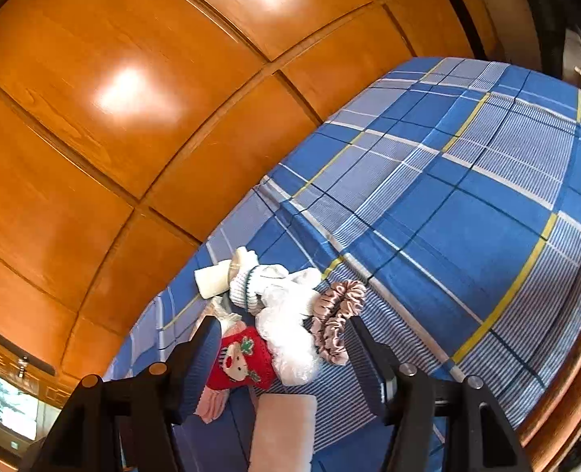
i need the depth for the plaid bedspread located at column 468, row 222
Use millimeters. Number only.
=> 187
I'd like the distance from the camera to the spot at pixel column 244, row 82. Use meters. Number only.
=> 0.414
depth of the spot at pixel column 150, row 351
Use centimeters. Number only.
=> 40.9
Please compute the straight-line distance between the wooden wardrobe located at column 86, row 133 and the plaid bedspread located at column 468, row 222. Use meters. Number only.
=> 0.604
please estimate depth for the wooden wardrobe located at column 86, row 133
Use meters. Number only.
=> 0.326
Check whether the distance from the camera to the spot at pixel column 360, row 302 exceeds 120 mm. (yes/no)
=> yes
